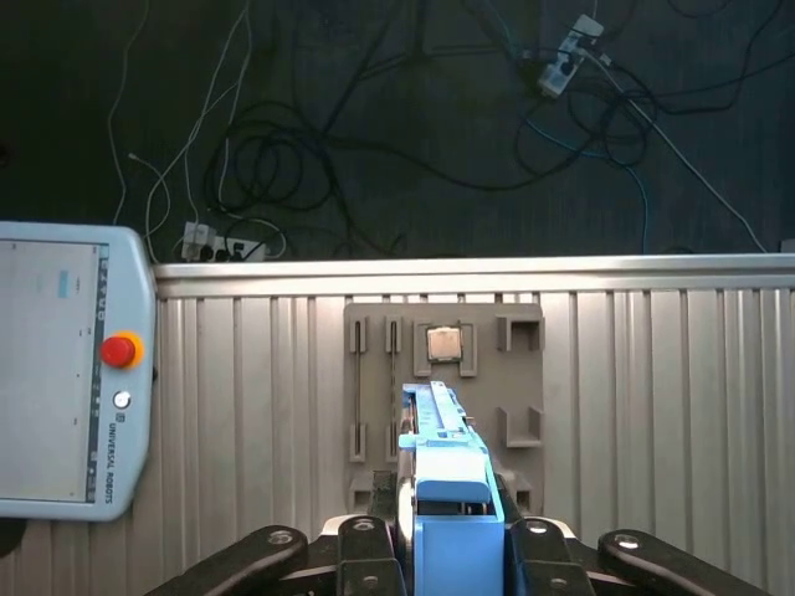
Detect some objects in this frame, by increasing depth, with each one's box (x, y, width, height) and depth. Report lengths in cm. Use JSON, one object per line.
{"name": "small square metal block", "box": [427, 327, 35, 36], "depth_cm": 50.3}
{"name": "white power strip", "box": [181, 222, 87, 40], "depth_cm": 128.5}
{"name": "white power strip", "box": [538, 15, 66, 83], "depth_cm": 133.2}
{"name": "black cable", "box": [611, 0, 173, 115], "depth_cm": 133.2}
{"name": "black cable", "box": [322, 0, 82, 135], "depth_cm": 133.8}

